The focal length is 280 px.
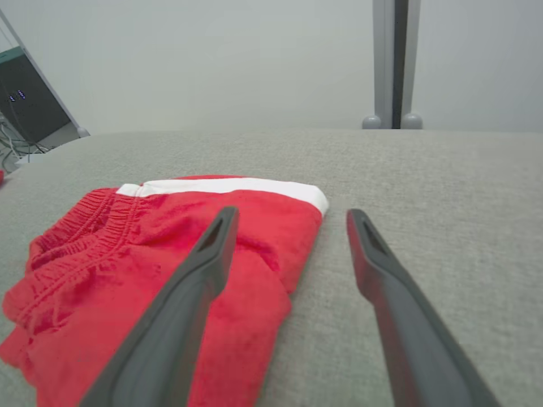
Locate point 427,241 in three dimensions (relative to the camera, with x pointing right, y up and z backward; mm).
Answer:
(95, -23, -160)

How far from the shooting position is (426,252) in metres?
0.15

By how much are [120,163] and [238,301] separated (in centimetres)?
32.2

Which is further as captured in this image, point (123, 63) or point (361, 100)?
point (123, 63)

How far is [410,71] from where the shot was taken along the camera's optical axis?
48.3cm

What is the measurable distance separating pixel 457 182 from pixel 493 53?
0.39 m

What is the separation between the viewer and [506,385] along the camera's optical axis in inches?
3.93

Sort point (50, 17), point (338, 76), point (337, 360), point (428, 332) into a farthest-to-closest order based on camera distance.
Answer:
point (50, 17)
point (338, 76)
point (337, 360)
point (428, 332)

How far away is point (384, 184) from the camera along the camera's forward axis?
21.1 cm

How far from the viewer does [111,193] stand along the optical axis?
22.0 centimetres

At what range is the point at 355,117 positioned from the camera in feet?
1.90

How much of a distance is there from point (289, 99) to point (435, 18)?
0.31m

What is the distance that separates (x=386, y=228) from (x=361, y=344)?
78mm

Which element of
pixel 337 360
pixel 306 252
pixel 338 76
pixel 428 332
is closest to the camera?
pixel 428 332

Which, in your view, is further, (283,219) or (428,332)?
(283,219)

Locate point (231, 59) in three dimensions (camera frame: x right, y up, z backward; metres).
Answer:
(-0.086, 0.313, -0.606)

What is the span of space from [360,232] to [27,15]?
105.5cm

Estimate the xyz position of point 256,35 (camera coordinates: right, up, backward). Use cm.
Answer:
(-3.0, 33.5, -55.1)

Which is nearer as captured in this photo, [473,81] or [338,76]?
[473,81]

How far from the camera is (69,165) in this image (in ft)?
1.36

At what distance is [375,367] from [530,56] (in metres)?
0.55

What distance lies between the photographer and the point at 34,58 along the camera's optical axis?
83.0 cm

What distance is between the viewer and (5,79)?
1304mm
